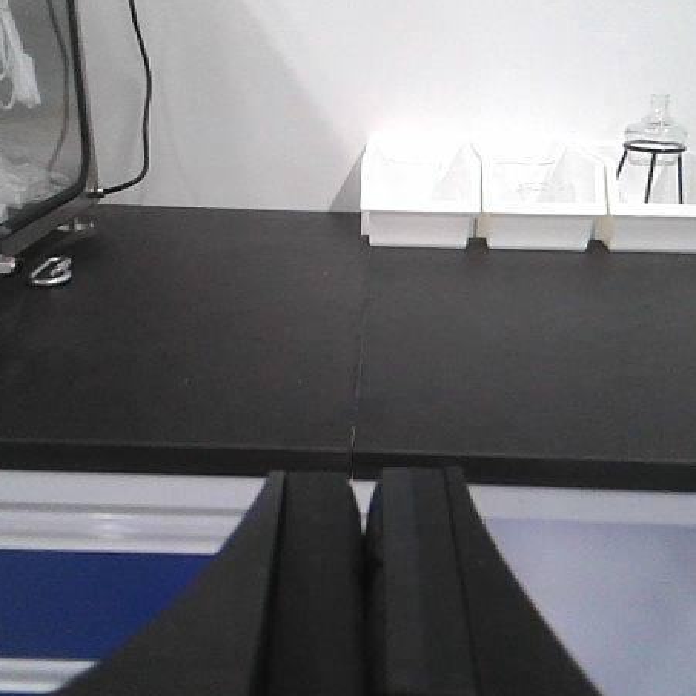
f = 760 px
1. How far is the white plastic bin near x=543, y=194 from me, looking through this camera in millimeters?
about 1081 millimetres
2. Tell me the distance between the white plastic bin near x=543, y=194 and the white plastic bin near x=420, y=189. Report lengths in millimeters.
about 180 millimetres
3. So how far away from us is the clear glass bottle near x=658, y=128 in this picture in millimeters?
about 996 millimetres
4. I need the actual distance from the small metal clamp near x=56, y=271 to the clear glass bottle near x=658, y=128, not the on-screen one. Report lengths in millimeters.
about 762 millimetres
